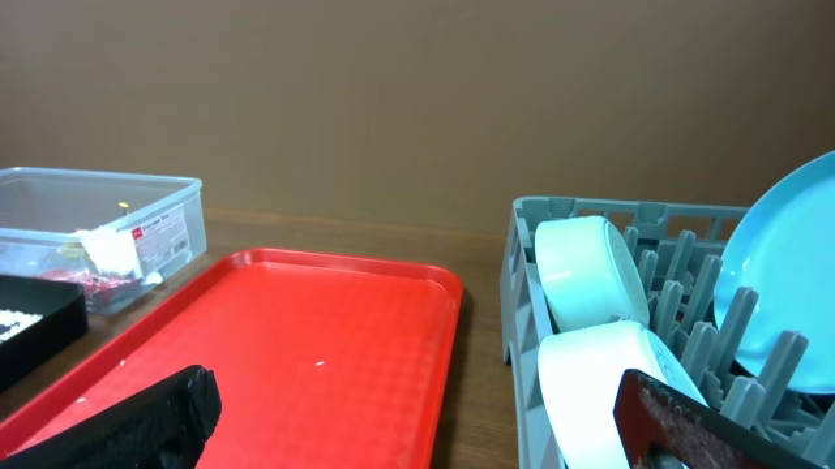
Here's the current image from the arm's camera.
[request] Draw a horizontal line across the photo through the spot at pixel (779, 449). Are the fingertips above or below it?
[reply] Above.
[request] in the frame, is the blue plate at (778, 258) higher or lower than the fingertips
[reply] Higher.
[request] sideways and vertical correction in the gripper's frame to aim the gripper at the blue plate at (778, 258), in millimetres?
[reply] Right 314 mm, then down 99 mm.
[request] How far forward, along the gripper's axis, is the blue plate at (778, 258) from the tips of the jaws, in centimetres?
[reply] 25.1 cm.
